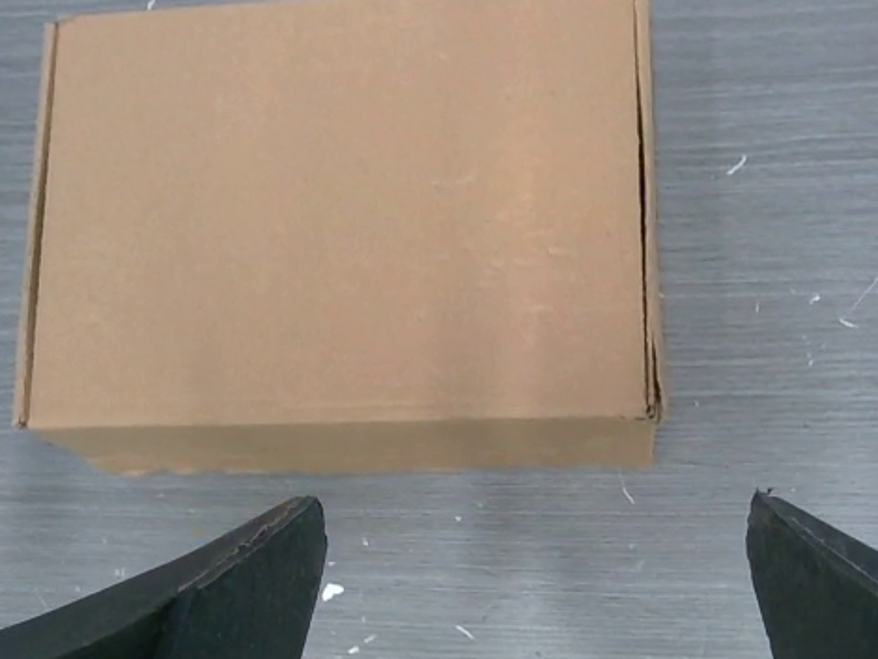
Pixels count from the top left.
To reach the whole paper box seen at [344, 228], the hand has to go left.
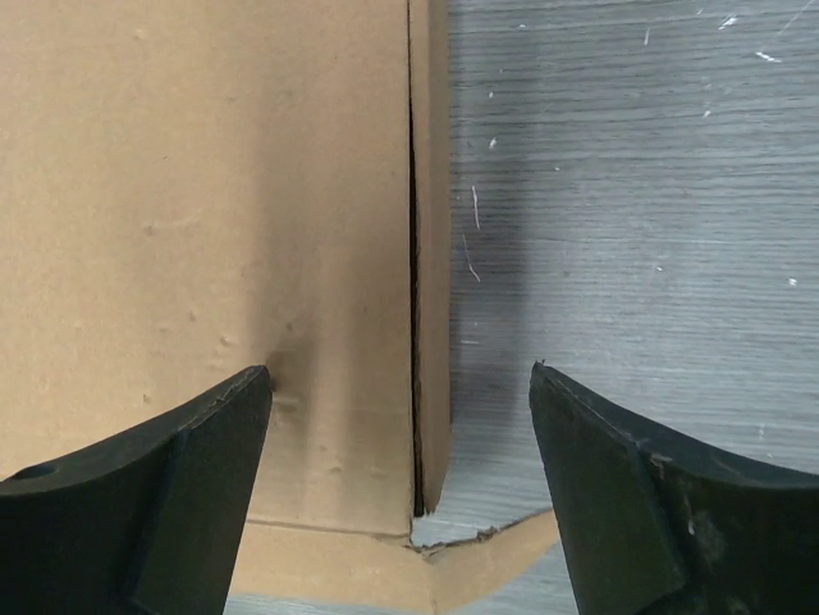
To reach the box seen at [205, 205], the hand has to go left.
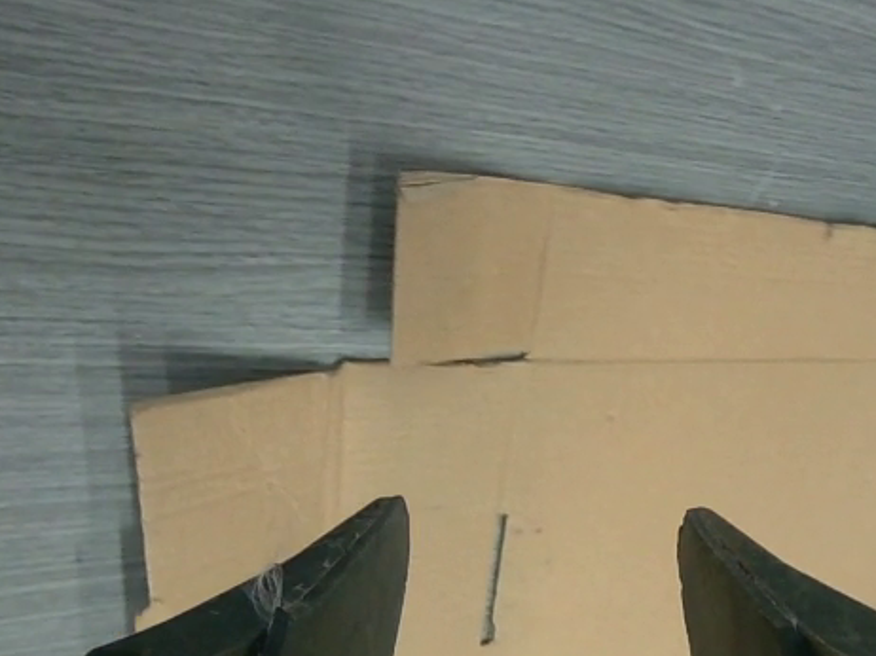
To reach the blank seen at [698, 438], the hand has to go right.
